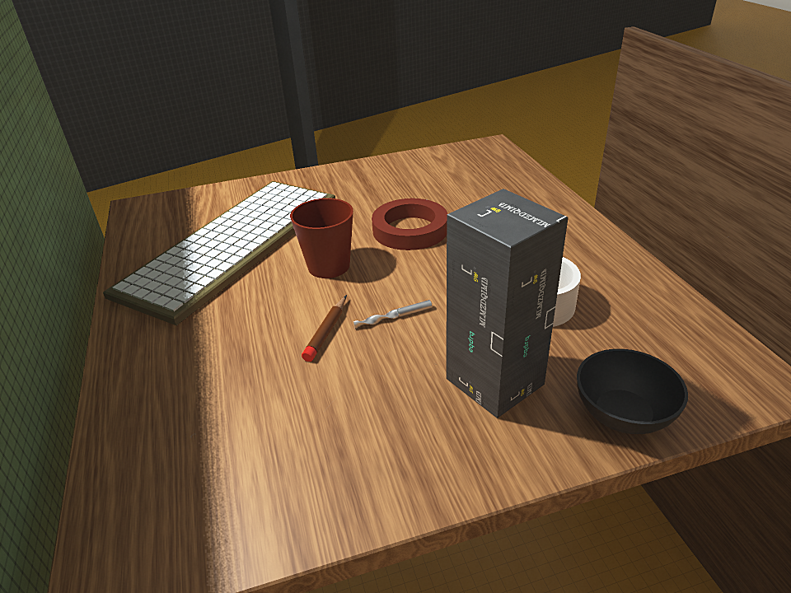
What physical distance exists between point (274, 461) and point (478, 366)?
0.708 ft

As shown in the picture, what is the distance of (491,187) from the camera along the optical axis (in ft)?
3.31

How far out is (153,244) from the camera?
2.982 feet

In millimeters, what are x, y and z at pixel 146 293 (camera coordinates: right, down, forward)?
(-322, -4, 776)

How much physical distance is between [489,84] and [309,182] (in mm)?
3174

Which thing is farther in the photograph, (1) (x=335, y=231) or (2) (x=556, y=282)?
(1) (x=335, y=231)

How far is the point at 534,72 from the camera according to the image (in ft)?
13.33

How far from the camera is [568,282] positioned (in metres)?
0.74

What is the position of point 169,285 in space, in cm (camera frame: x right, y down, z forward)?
(-29.8, -1.5, 79.1)

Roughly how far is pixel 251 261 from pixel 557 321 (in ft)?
1.38

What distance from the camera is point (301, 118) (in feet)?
7.28

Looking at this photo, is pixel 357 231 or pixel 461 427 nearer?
pixel 461 427

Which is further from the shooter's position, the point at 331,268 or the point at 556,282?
the point at 331,268

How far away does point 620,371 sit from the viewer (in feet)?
2.04

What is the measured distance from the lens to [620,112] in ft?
3.99

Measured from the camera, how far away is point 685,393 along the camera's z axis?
56.4 centimetres

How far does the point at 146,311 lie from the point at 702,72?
939 mm
